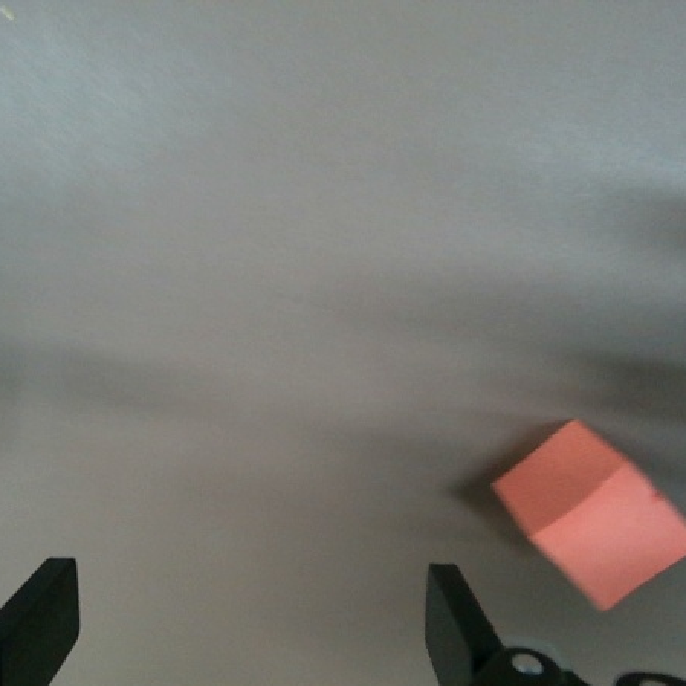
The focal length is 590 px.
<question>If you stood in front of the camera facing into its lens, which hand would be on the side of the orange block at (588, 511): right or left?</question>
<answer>left</answer>
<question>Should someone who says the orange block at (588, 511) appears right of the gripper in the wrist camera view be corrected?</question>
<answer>no</answer>
